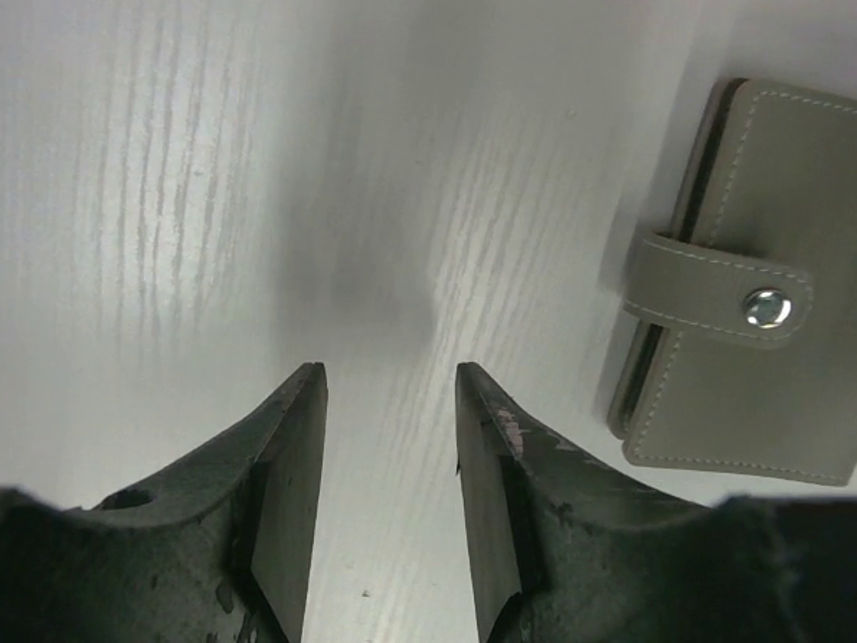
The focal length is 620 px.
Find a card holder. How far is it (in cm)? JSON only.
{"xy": [808, 283], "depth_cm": 14.1}
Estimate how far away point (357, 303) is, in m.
0.165
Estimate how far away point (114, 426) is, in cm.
16.7
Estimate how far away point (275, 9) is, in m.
0.140
